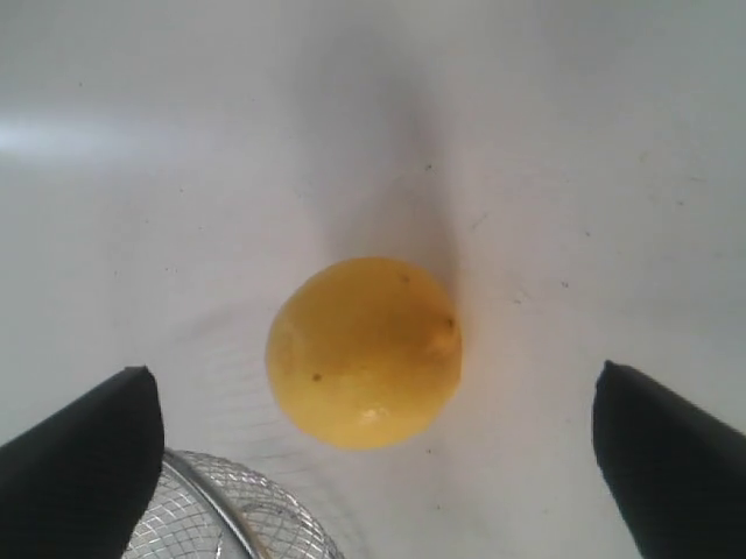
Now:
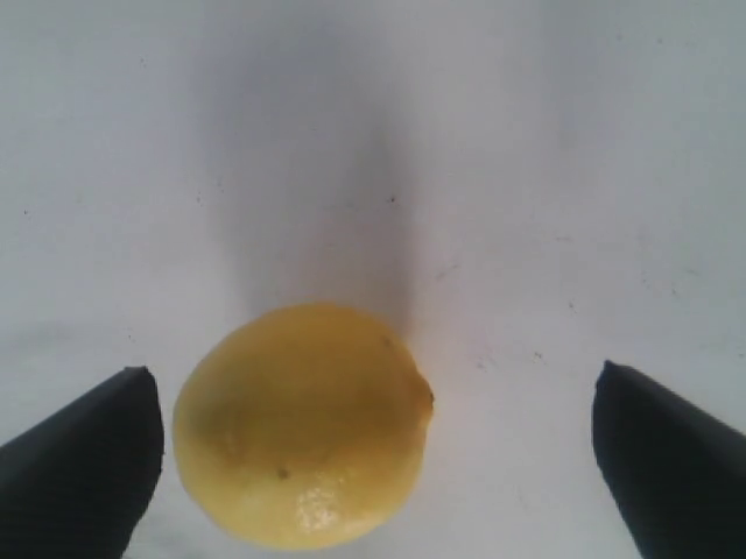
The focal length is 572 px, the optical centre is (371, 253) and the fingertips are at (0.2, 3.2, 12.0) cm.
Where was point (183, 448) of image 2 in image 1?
[270, 369]
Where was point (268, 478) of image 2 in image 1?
[308, 381]
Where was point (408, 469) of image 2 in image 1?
[422, 379]
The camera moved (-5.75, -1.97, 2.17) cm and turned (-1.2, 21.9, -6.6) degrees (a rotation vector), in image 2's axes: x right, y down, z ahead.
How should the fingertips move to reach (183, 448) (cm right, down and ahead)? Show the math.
Match in image 1: (270, 369)
Lens distortion: small
Corrected for the turn = (270, 369) rotated by (1.2, -21.9, 6.6) degrees = (1, 346)
Disparity in x = 1 − 183 = -182 px
Pixels from centre = 1 − 371 = -370 px
Depth = (focal length × move right − pixels from centre × move ahead) / disparity = (572 × (-5.75) − (-370) × 2.17) / (-182) = (-3289 − (-802.9)) / (-182) = -2486.1 / (-182) = 13.7 cm
Right of the camera = (x − centre x) × depth / focal length = (183 − 371) × 13.7 / 572 = -4.5 cm
Down from the camera = (y − centre y) × depth / focal length = (448 − 253) × 13.7 / 572 = 4.7 cm
From the fingertips = (right, down, depth) − fingertips = (-4.5, 4.7, 13.7) − (0.2, 3.2, 12.0) = (-4.7, 1.5, 1.7) cm
Between the fingers? no
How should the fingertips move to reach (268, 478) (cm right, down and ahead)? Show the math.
Match in image 1: (308, 381)
Lens distortion: small
Corrected for the turn = (308, 381) rotated by (1.2, -21.9, 6.6) degrees = (49, 362)
Disparity in x = 49 − 268 = -219 px
Pixels from centre = 49 − 371 = -322 px
Depth = (focal length × move right − pixels from centre × move ahead) / disparity = (572 × (-5.75) − (-322) × 2.17) / (-219) = (-3289 − (-698.74)) / (-219) = -2590.26 / (-219) = 11.8 cm
Right of the camera = (x − centre x) × depth / focal length = (268 − 371) × 11.8 / 572 = -2.1 cm
Down from the camera = (y − centre y) × depth / focal length = (478 − 253) × 11.8 / 572 = 4.6 cm
From the fingertips = (right, down, depth) − fingertips = (-2.1, 4.6, 11.8) − (0.2, 3.2, 12.0) = (-2.3, 1.4, -0.2) cm
Between the fingers? maybe
